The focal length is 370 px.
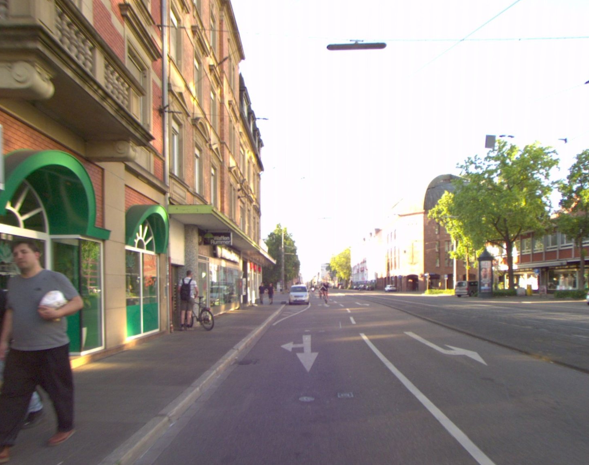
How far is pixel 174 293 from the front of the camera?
1290 cm

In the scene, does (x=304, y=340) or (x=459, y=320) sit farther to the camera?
(x=459, y=320)

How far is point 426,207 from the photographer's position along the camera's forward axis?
7578 centimetres

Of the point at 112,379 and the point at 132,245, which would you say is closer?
the point at 112,379

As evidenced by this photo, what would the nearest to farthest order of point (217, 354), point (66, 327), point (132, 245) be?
point (66, 327) → point (217, 354) → point (132, 245)

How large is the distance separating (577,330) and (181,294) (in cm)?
1300

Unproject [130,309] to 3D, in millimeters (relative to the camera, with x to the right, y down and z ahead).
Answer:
(-4203, 1999, 9333)

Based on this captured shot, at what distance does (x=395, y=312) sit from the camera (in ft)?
67.1

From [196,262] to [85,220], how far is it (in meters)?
6.56

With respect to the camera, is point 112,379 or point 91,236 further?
point 91,236

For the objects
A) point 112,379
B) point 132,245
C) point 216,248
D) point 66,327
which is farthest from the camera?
point 216,248

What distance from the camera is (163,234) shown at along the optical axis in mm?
10468

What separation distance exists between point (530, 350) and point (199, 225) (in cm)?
1038

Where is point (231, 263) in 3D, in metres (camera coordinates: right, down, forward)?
(-3.45, 1.81, 20.29)

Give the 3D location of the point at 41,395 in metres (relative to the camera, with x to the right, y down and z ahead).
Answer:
(-2.23, 1.43, 3.10)

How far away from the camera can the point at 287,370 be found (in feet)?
23.2

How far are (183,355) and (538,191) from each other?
160 feet

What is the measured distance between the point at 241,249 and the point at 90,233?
14.5 m

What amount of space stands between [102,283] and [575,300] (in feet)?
121

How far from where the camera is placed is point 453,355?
8.19 metres

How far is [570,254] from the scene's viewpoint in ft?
129

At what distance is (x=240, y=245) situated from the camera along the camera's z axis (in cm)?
1904

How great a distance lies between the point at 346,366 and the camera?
737cm
